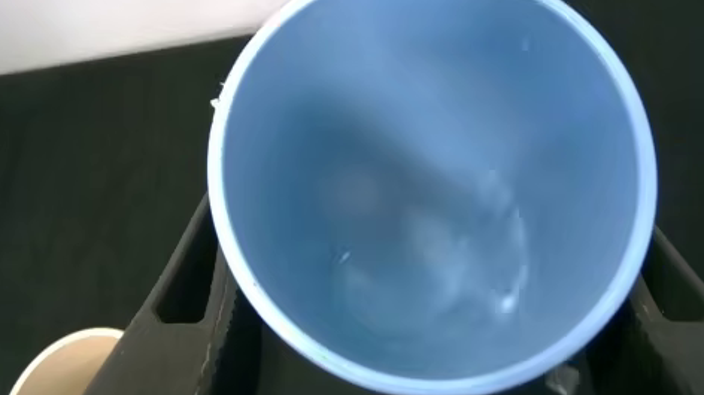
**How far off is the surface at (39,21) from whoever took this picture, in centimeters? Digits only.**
40.1

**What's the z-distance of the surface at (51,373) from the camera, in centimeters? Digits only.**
22.9

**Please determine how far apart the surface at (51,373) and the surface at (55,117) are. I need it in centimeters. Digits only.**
26.5

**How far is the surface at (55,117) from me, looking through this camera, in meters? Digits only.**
0.416

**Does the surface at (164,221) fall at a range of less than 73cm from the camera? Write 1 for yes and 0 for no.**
1

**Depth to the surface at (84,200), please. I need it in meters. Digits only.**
0.379

